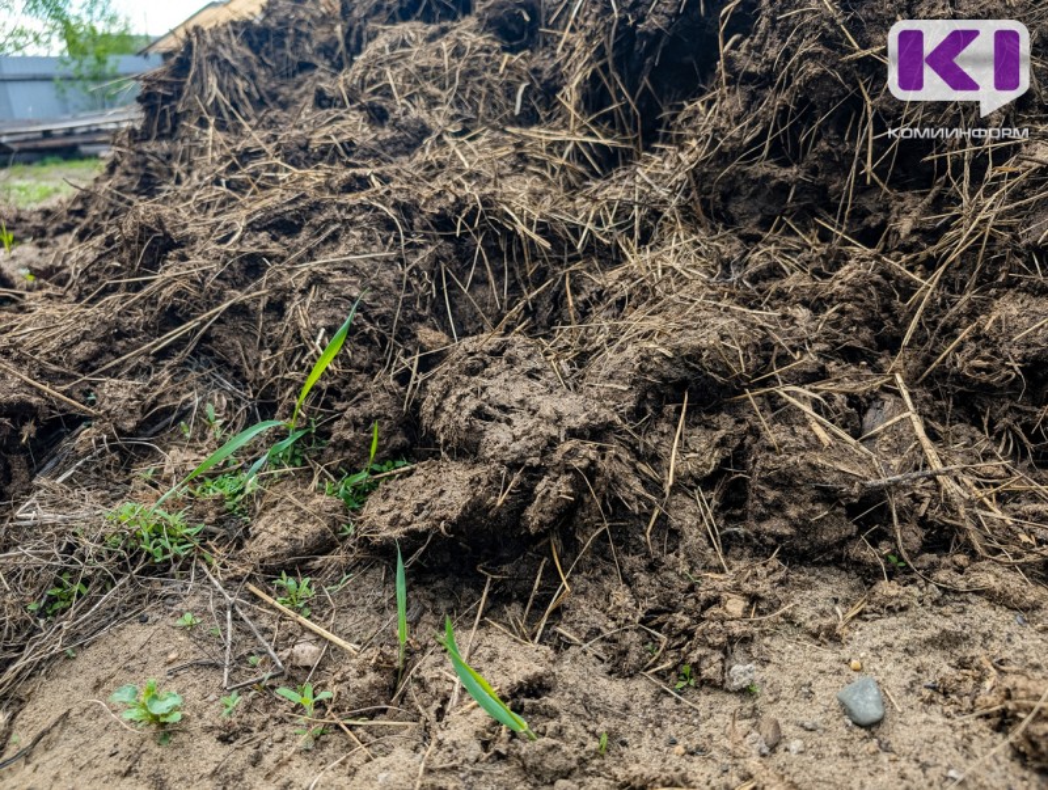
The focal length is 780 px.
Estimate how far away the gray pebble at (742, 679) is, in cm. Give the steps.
Opposite edges: (725, 677), (756, 677)
Physical span ≈ 2.0 cm
Span in pixels = 756 - 725 = 31 px
Distance = focal length × physical span / span in pixels = 780 × 2.0 / 31 = 50.3 cm
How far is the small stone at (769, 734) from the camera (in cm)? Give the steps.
Opposite edges: (767, 715), (772, 752)
Physical span ≈ 2.3 cm
Span in pixels = √((772 - 767)² + (752 - 715)²) = 37 px
Distance = focal length × physical span / span in pixels = 780 × 2.3 / 37 = 48.5 cm
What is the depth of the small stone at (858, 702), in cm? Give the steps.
Opposite edges: (853, 681), (877, 724)
Physical span ≈ 3.0 cm
Span in pixels = √((877 - 853)² + (724 - 681)²) = 49 px
Distance = focal length × physical span / span in pixels = 780 × 3.0 / 49 = 47.8 cm
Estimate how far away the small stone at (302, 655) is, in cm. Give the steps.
Opposite edges: (289, 654), (321, 654)
Physical span ≈ 2.4 cm
Span in pixels = 321 - 289 = 32 px
Distance = focal length × physical span / span in pixels = 780 × 2.4 / 32 = 58.5 cm
